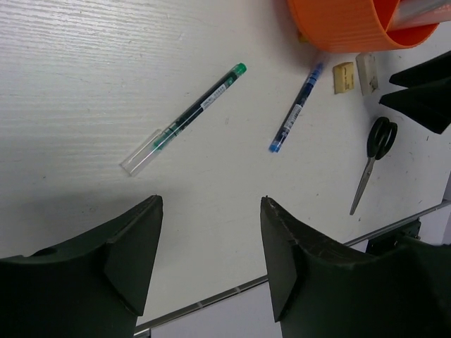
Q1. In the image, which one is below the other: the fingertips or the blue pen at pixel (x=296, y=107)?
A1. the fingertips

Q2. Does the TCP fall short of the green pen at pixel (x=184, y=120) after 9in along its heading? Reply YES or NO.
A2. NO

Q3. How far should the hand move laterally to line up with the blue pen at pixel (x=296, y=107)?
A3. right 8.8cm

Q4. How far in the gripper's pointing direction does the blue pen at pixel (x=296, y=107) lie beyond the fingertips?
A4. 16.6cm

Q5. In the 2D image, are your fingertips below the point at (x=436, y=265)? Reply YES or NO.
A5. NO

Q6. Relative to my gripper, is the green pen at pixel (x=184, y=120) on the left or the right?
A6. left

